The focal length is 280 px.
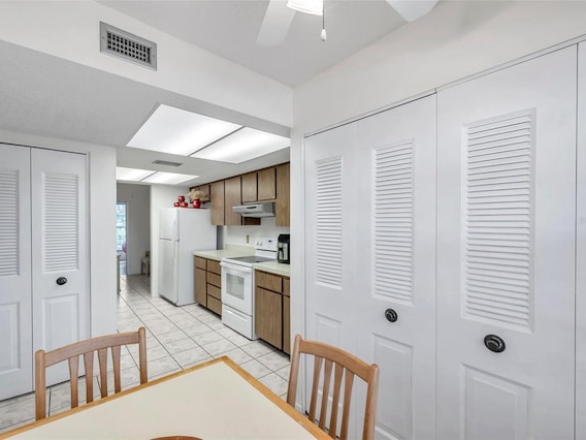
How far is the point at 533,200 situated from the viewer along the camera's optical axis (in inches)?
42.1

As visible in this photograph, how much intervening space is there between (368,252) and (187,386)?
3.61ft

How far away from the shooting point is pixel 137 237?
7.37 metres

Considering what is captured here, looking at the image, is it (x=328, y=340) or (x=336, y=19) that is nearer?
(x=336, y=19)

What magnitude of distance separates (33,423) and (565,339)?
183 cm

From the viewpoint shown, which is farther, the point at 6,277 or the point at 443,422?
the point at 6,277

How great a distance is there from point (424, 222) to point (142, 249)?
25.3 ft

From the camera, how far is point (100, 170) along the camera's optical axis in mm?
2435

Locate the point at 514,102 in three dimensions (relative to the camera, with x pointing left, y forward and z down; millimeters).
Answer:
(-863, 1112, -458)

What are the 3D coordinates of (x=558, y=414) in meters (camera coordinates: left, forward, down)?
(-0.95, 1.03, 0.70)

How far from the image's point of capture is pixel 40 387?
1.02m

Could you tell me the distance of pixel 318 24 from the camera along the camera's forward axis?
4.57 feet

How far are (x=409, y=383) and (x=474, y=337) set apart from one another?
17.7 inches

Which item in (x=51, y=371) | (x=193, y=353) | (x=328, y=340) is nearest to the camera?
(x=328, y=340)

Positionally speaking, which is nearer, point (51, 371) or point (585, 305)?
point (585, 305)

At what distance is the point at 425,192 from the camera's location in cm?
137

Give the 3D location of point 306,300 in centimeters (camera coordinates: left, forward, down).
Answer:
(-10, 199, 57)

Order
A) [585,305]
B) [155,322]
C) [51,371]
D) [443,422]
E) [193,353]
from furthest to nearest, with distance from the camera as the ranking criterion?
[155,322]
[193,353]
[51,371]
[443,422]
[585,305]

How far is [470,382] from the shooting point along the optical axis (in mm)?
1236

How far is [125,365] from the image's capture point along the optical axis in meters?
2.67

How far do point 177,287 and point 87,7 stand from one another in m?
3.95

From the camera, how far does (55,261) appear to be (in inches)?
89.0

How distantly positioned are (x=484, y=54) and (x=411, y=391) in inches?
63.1
